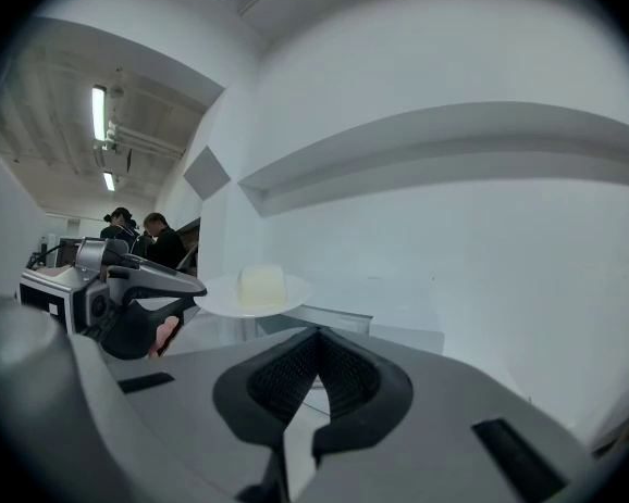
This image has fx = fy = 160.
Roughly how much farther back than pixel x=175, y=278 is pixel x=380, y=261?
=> 348 millimeters
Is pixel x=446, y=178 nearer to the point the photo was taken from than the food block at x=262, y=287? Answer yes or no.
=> No
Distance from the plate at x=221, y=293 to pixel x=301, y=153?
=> 535 millimeters
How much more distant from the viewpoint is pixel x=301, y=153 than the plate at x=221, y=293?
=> 338 millimeters
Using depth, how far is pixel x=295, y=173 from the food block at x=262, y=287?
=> 619 millimeters
